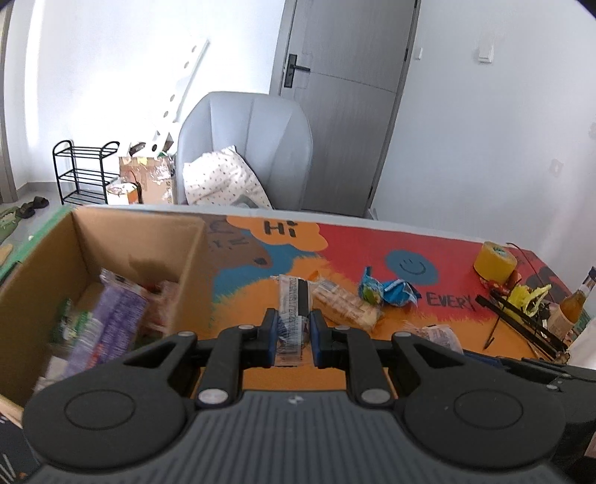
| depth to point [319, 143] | 180.5 cm. |
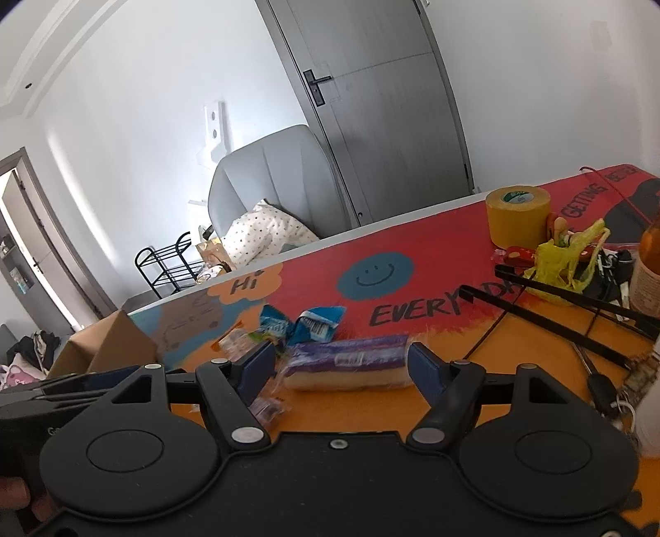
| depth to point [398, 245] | 40.8 cm. |
